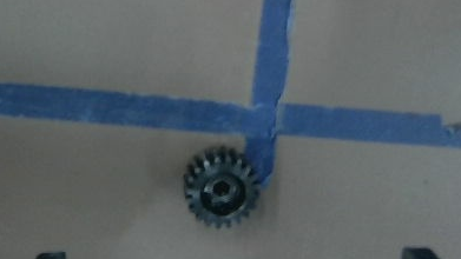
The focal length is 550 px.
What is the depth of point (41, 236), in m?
0.166
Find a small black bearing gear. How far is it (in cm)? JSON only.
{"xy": [223, 184], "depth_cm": 16.0}
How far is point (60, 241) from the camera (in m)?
0.167
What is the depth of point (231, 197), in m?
0.159
